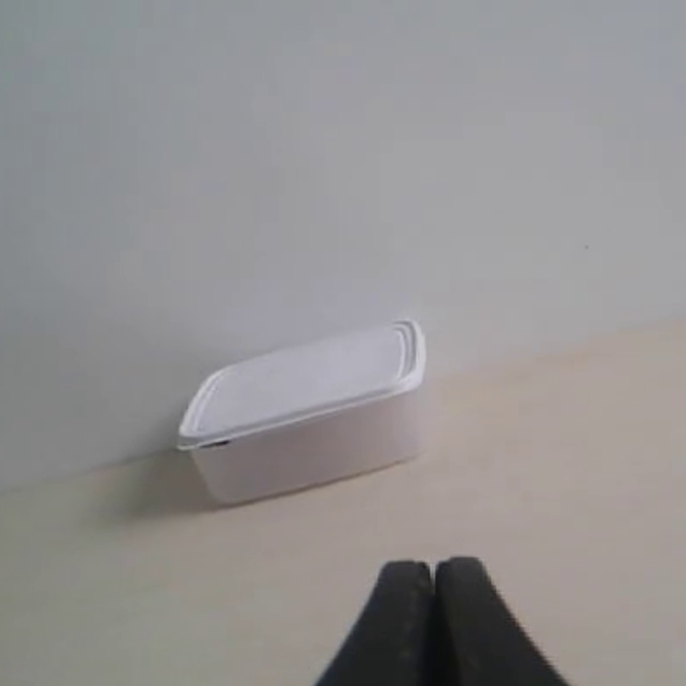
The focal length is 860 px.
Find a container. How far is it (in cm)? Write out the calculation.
Location: (314, 413)
Edges: (178, 447), (421, 386)
Apparent size = sqrt((421 - 178)**2 + (447 - 386)**2) = 251 px
Actual size ~ 18.2 cm
Depth = focal length * actual size / apparent size = 860 * 18.2 / 251 = 62.4 cm
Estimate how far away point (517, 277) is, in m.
0.704
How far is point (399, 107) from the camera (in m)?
0.642
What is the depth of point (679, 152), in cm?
66.1
